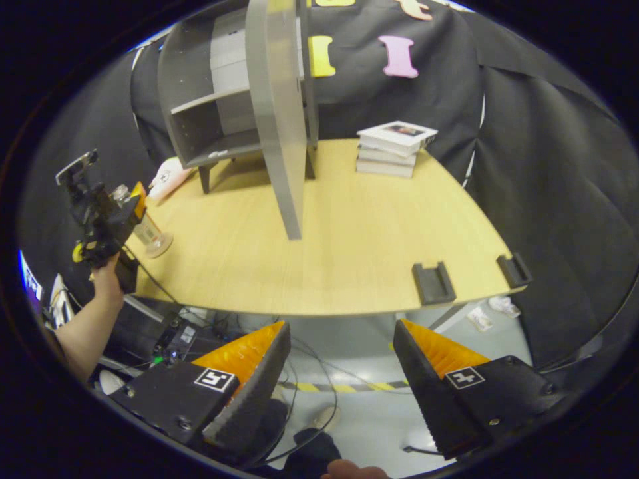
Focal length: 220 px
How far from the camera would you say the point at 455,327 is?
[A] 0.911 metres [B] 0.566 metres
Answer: [A] 0.911 metres
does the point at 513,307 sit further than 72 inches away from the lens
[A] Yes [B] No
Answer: [B] No
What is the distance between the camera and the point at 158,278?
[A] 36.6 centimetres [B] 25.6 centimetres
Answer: [A] 36.6 centimetres
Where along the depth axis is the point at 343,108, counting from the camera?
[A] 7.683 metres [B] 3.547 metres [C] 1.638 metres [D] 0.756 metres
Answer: [D] 0.756 metres
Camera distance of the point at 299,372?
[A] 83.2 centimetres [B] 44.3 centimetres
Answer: [A] 83.2 centimetres
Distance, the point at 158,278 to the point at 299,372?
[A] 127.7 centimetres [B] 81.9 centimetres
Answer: [B] 81.9 centimetres
